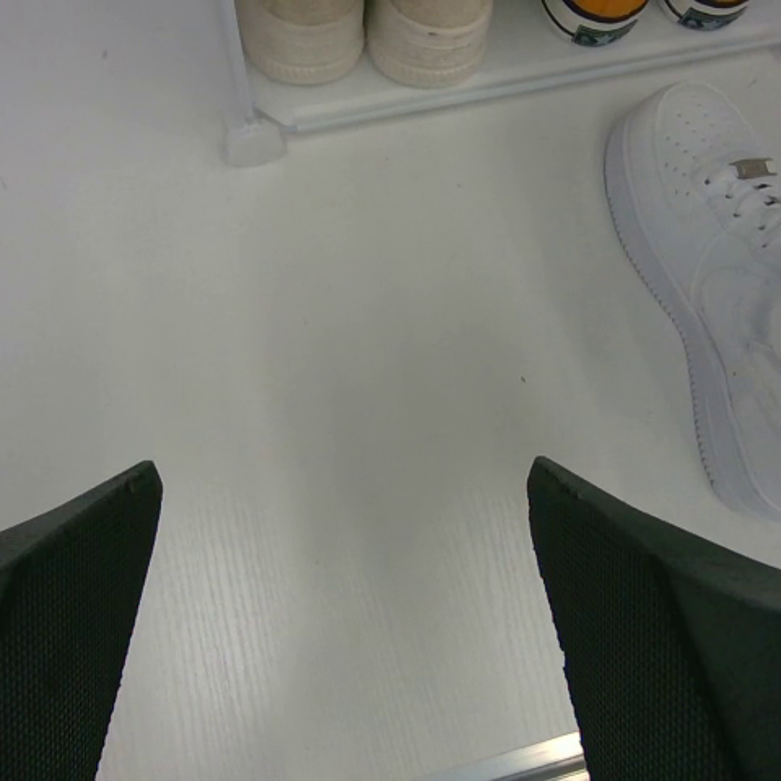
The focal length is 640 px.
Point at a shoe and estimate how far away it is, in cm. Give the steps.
Location: (425, 41)
Opposite edges: (368, 43), (485, 43)
Apparent size = 485 − 368 = 117 px
True size ≈ 7.5 cm
Depth = focal length × true size ÷ apparent size = 640 × 7.5 ÷ 117 = 41.0 cm
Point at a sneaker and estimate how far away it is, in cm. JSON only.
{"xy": [576, 28], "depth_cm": 42.0}
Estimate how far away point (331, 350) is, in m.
0.40
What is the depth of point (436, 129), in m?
0.43
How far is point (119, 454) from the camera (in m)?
0.38
